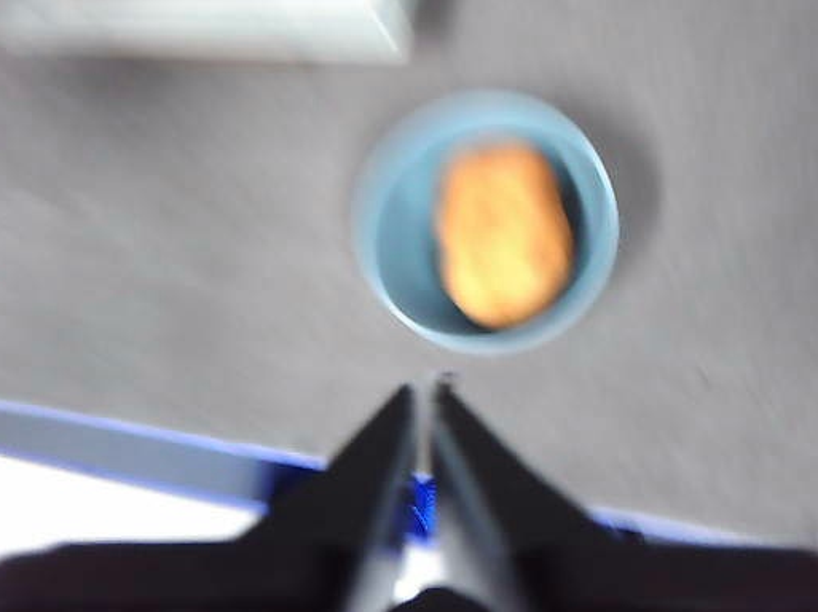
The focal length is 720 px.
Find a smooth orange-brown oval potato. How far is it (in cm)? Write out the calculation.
Location: (501, 220)
Opposite edges: (477, 148), (524, 320)
Size in the image = √((524 - 477)² + (320 - 148)²) = 178 px
Real size ≈ 8.9 cm
Distance from the camera = focal length × real size / size in the image = 720 × 8.9 / 178 = 36.0 cm
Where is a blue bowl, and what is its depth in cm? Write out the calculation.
Location: (394, 201)
Opposite edges: (395, 313), (580, 129)
Size in the image = √((580 - 395)² + (313 - 129)²) = 261 px
Real size ≈ 12.3 cm
Distance from the camera = focal length × real size / size in the image = 720 × 12.3 / 261 = 33.9 cm
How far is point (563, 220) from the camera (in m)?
0.347
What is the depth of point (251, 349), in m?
0.418
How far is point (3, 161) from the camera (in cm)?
49.6
